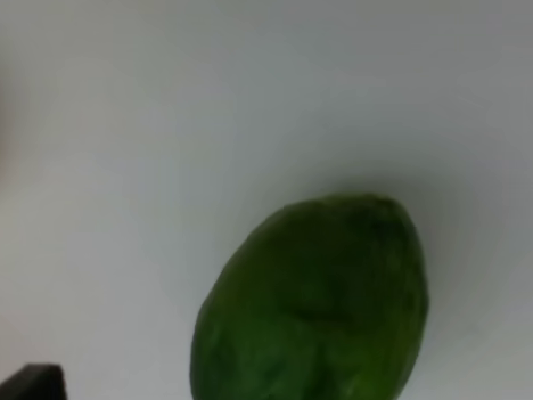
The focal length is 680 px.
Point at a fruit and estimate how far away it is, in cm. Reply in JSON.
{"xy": [310, 327], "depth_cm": 16.2}
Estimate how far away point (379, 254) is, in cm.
18.1
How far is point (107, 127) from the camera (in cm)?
23.8
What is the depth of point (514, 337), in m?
0.22
